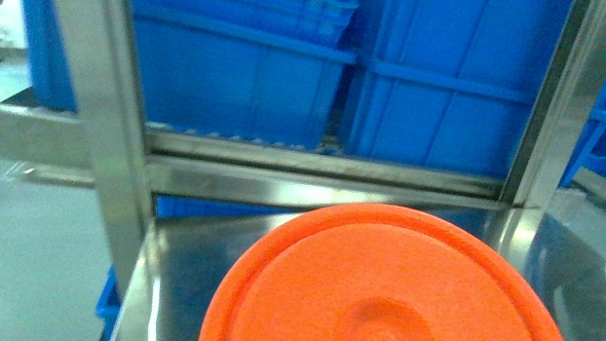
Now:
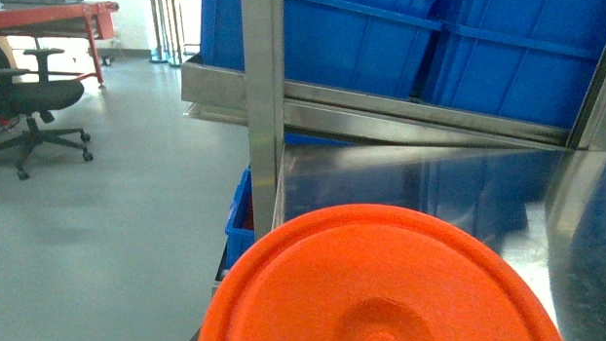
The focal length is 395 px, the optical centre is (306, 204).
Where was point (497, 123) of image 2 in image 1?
[424, 176]
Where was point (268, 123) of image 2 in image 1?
[126, 190]
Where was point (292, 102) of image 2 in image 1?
[163, 160]
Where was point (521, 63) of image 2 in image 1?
[449, 107]
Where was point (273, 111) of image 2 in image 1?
[131, 174]
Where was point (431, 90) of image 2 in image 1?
[346, 134]
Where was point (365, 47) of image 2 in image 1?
[262, 83]
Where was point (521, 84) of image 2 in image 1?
[450, 130]
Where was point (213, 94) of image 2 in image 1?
[46, 150]
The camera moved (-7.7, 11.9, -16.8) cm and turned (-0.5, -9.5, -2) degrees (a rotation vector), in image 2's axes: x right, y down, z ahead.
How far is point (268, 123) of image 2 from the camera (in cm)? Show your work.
Match in image 1: (126, 190)
Lens distortion: small
Corrected for the turn = (126, 190) rotated by (0.5, 9.5, 2) degrees = (201, 183)
Shift in x = 201 - 268 = -67 px
Pixels from centre = 201 - 306 = -105 px
Depth = (focal length * move right - pixels from centre * move ahead) / shift = (395 * (-7.7) - (-105) * (-16.8)) / (-67) = (-3041.5 - 1764) / (-67) = -4805.5 / (-67) = 71.7 cm
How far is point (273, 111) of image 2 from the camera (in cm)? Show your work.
Match in image 1: (131, 174)
Lens distortion: small
Corrected for the turn = (131, 174) rotated by (0.5, 9.5, 2) degrees = (206, 168)
Shift in x = 206 - 273 = -67 px
Pixels from centre = 206 - 306 = -100 px
Depth = (focal length * move right - pixels from centre * move ahead) / shift = (395 * (-7.7) - (-100) * (-16.8)) / (-67) = (-3041.5 - 1680) / (-67) = -4721.5 / (-67) = 70.5 cm
